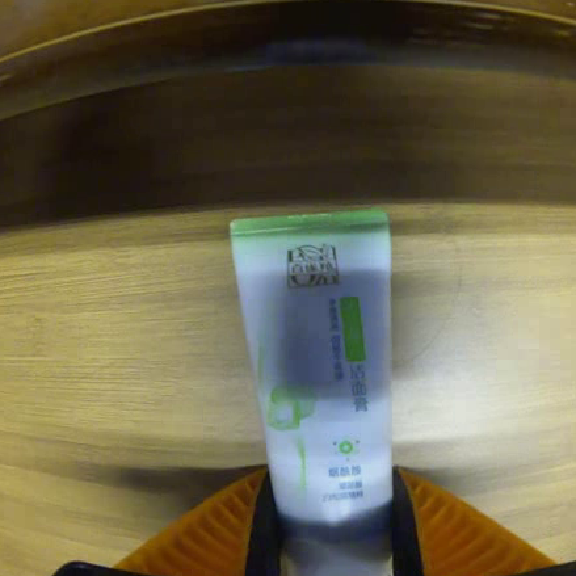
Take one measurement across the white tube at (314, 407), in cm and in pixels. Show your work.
Actual span ≈ 3.6 cm
Endpoints: (260, 412), (390, 402)
Span in pixels = √((390 - 260)² + (412 - 402)²) = 130 px
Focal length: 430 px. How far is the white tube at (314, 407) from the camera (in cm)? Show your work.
Depth = focal length × actual span / span in pixels = 430 × 3.6 / 130 = 11.9 cm
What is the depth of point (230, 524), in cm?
10.5
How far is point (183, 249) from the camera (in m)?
0.164
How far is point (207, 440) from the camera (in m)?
0.157
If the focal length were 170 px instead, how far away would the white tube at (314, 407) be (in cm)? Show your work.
Depth = focal length × actual span / span in pixels = 170 × 3.6 / 130 = 4.7 cm
